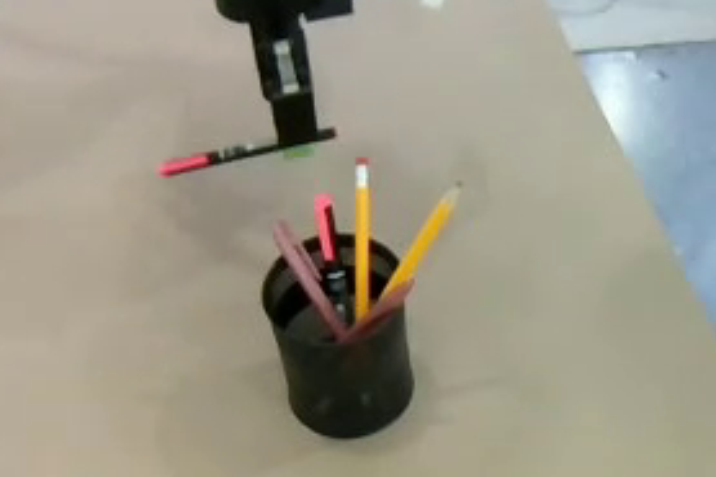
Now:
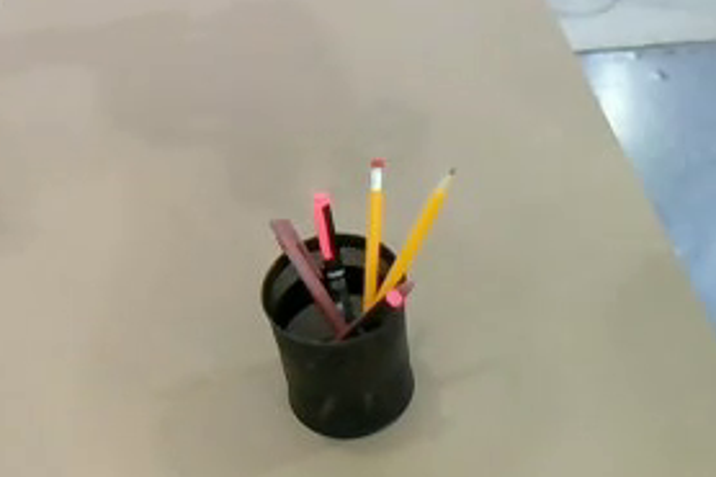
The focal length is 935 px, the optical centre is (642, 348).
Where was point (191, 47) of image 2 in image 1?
[191, 48]
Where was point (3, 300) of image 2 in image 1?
[4, 300]
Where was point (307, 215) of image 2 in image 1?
[307, 216]
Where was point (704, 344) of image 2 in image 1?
[703, 344]
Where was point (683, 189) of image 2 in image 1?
[683, 189]
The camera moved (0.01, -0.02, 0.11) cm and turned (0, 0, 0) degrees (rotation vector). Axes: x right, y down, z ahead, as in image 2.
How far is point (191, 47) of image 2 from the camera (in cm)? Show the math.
Same point in image 1: (191, 48)
Lens distortion: too large to triangulate
Estimated depth: about 77.1 cm
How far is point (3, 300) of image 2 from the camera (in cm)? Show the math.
Same point in image 1: (4, 300)
Lens distortion: too large to triangulate
Estimated depth: about 57.6 cm
